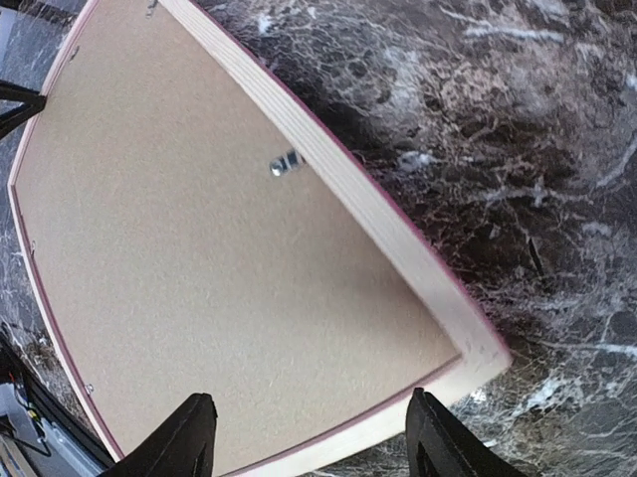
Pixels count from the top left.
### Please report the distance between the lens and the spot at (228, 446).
approx. 7.3 inches

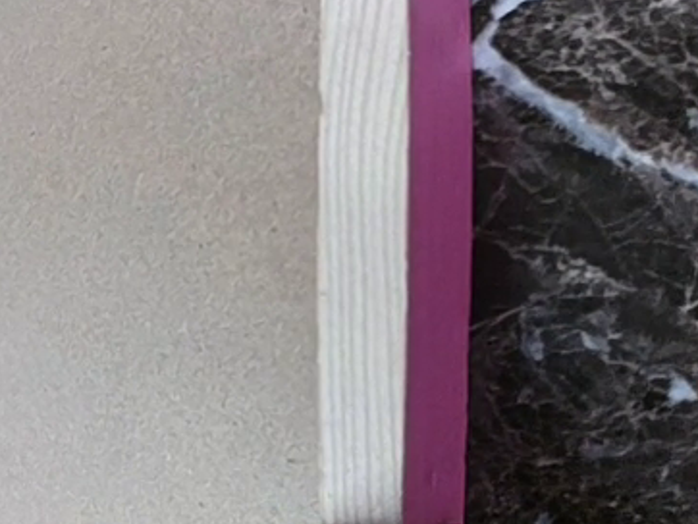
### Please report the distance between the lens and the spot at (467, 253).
approx. 3.7 inches

